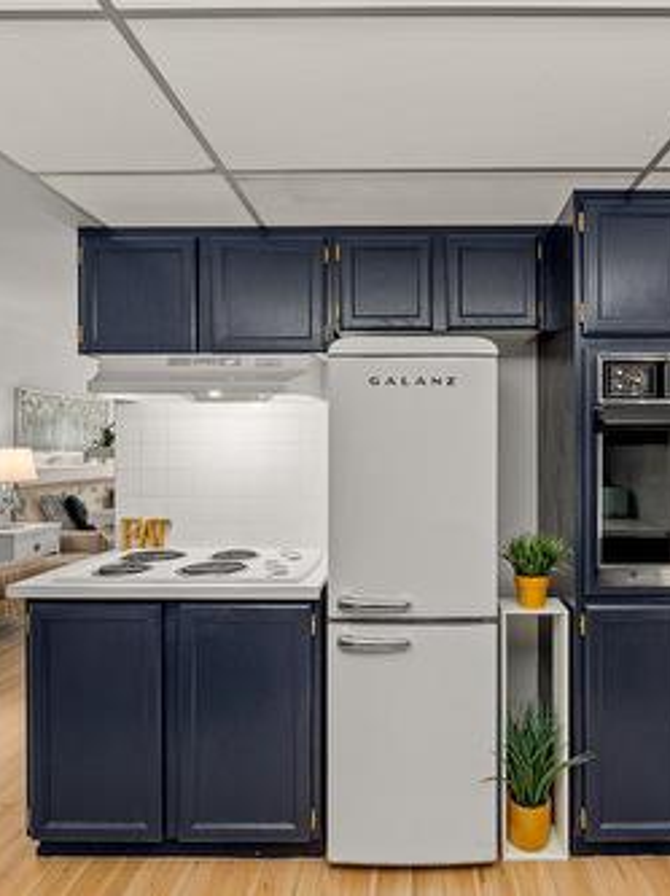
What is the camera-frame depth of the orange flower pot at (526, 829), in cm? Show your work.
Edges: (529, 805), (529, 853)
Physical size parallel to the image plane ~ 16.6 cm
Apparent size = 853 - 805 = 48 px
Focal length ~ 790 px
Distance from the camera = focal length * physical size / apparent size = 790 * 16.6 / 48 = 273.2 cm
